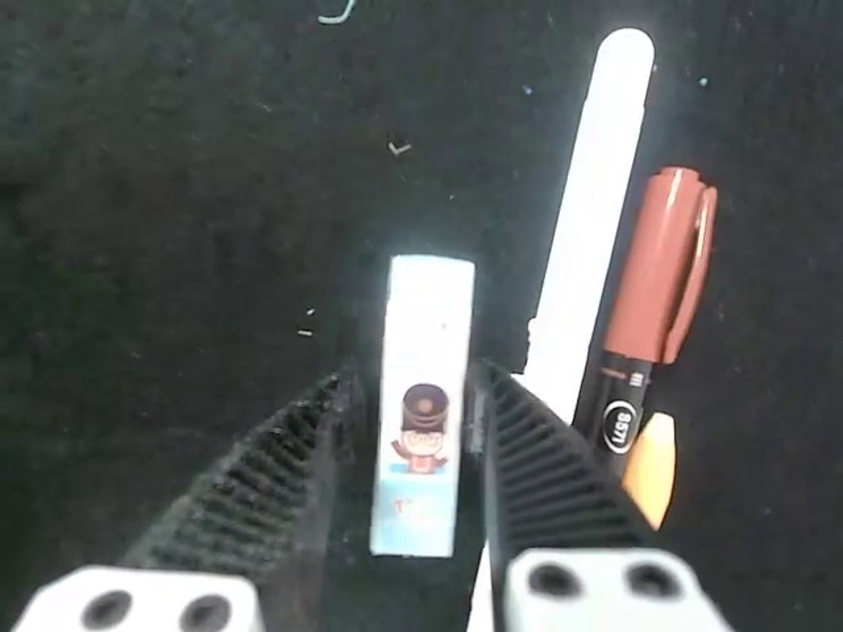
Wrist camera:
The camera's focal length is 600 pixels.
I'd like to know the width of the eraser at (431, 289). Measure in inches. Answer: 0.6 in
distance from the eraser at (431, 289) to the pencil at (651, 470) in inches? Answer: 2.6 in
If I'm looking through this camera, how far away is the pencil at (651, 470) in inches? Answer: 5.3 in
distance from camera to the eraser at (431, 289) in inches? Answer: 4.5 in
